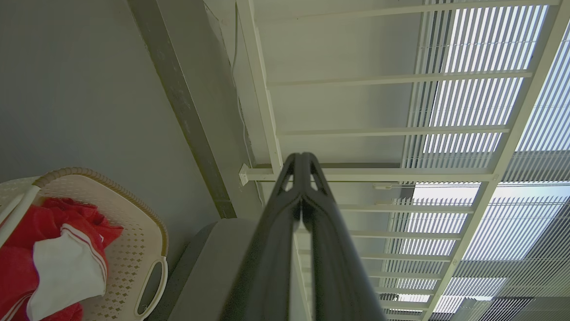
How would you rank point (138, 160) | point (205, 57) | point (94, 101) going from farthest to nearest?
point (205, 57)
point (138, 160)
point (94, 101)

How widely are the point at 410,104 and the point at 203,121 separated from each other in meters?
0.69

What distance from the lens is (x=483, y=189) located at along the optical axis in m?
0.86

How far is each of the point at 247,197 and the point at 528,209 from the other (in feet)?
4.33

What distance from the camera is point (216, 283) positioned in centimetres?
57.6

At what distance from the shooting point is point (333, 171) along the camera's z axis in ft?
3.09

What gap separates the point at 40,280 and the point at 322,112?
0.95 m

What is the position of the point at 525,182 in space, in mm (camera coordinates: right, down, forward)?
(1074, 104, 989)

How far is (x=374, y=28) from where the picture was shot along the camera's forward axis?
79.8 cm

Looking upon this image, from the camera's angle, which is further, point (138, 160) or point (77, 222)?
point (138, 160)

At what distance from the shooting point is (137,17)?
54.3cm

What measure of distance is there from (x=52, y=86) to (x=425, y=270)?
5.213 ft

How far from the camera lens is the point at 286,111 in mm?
1053

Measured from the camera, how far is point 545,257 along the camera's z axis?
119.9cm

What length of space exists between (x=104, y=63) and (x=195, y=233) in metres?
0.55

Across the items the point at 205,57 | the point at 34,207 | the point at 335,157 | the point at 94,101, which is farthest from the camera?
the point at 335,157

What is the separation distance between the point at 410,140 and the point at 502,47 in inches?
15.49

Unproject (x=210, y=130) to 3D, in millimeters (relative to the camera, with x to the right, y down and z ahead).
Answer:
(-238, -98, 763)

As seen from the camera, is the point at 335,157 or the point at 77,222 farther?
the point at 335,157

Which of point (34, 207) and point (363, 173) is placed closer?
point (34, 207)

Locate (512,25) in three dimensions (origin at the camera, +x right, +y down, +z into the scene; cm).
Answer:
(65.5, -38.6, 60.6)

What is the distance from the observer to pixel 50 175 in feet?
0.92

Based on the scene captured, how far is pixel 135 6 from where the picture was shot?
1.733 ft
